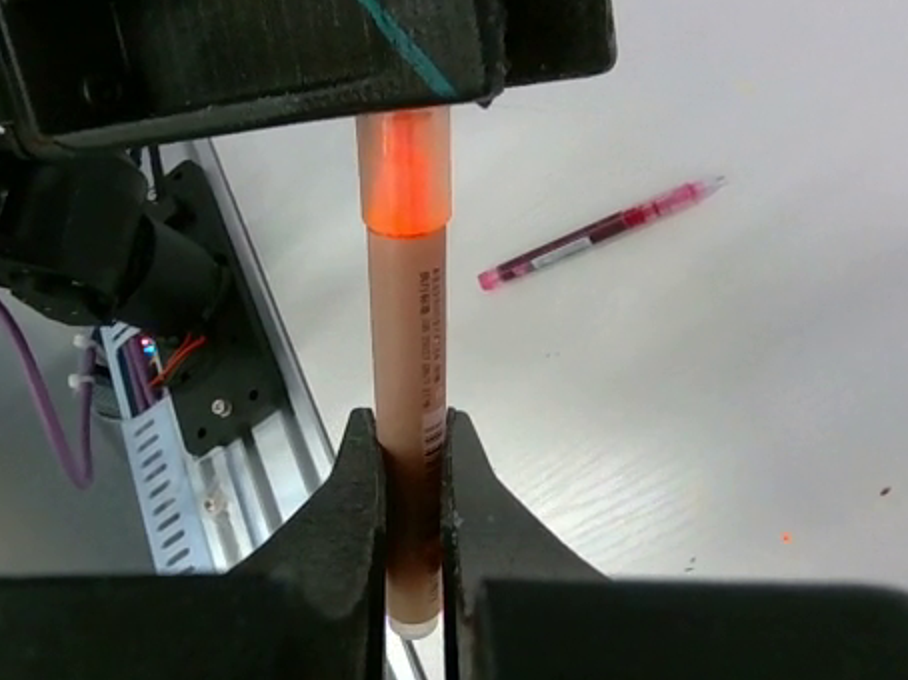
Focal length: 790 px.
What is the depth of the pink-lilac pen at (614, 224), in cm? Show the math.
True span ≈ 12.4 cm
Edges: (478, 282), (722, 180)
Apparent span = √((722 - 478)² + (282 - 180)²) = 264 px
Depth = focal length · true span / apparent span = 790 · 12.4 / 264 = 37.1 cm
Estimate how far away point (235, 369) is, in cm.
44.7
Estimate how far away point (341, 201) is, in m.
0.46
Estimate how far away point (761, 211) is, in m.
0.34
